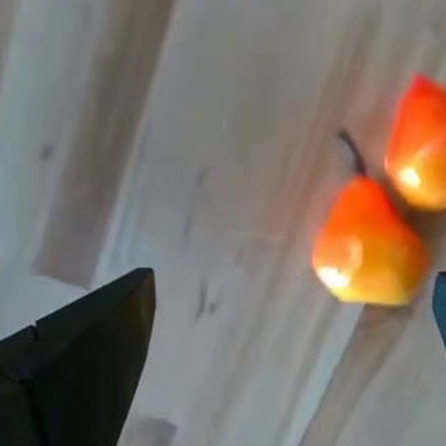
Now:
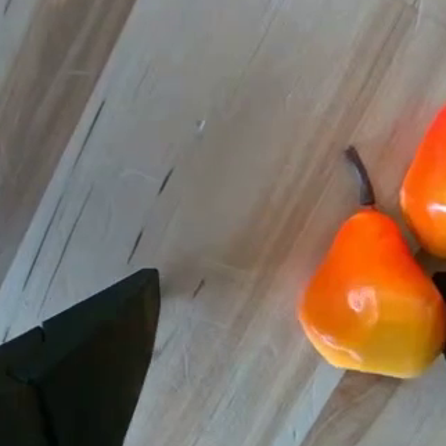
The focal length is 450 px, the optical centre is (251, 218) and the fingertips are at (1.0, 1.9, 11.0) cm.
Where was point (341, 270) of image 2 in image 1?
[339, 227]
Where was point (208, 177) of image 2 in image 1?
[234, 168]
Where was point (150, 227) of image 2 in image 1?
[195, 212]
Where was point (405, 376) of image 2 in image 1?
[399, 302]
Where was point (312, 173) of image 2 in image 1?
[316, 152]
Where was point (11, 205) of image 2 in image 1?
[95, 208]
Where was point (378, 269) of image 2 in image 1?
[365, 223]
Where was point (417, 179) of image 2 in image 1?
[394, 148]
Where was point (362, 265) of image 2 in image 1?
[354, 221]
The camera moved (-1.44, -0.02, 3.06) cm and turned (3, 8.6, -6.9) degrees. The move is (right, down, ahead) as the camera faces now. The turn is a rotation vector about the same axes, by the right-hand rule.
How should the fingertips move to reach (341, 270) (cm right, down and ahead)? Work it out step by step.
Same point in image 1: (339, 227)
Lens distortion: small
With the camera's turn undone = (339, 227) rotated by (-3, -8.6, 6.9) degrees = (268, 257)
Shift in x = 268 - 341 = -73 px
Pixels from centre = 268 - 251 = 17 px
Depth = (focal length · move right - pixels from centre · move ahead) / shift = (450 · (-1.44) - 17 · 3.06) / (-73) = (-648 - 52.02) / (-73) = -700.02 / (-73) = 9.6 cm
Right of the camera = (x - centre x) · depth / focal length = (341 - 251) · 9.6 / 450 = 1.9 cm
Down from the camera = (y - centre y) · depth / focal length = (270 - 218) · 9.6 / 450 = 1.1 cm
From the fingertips = (right, down, depth) - fingertips = (1.9, 1.1, 9.6) - (1.0, 1.9, 11.0) = (0.9, -0.8, -1.4) cm
Between the fingers? maybe
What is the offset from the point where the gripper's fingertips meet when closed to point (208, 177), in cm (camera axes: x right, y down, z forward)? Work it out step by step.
Same point in image 1: (234, 168)
Lens distortion: small
With the camera's turn undone = (234, 168) rotated by (-3, -8.6, 6.9) degrees = (171, 185)
Shift in x = 171 - 208 = -37 px
Pixels from centre = 171 - 251 = -80 px
Depth = (focal length · move right - pixels from centre · move ahead) / shift = (450 · (-1.44) - (-80) · 3.06) / (-37) = (-648 - (-244.8)) / (-37) = -403.2 / (-37) = 10.9 cm
Right of the camera = (x - centre x) · depth / focal length = (208 - 251) · 10.9 / 450 = -1.0 cm
Down from the camera = (y - centre y) · depth / focal length = (177 - 218) · 10.9 / 450 = -1.0 cm
From the fingertips = (right, down, depth) - fingertips = (-1.0, -1.0, 10.9) - (1.0, 1.9, 11.0) = (-2.0, -2.9, -0.1) cm
Between the fingers? no
